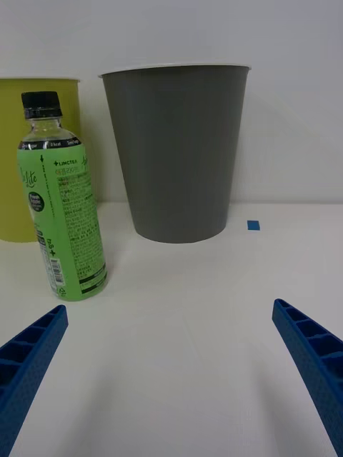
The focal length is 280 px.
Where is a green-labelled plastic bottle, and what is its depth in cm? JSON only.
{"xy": [63, 203], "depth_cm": 25.8}
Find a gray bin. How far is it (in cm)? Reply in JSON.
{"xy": [178, 153], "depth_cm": 35.4}
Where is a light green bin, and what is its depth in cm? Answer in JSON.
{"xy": [12, 193], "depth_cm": 40.6}
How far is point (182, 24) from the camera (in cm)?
44.6
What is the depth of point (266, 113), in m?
0.49
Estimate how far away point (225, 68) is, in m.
0.32
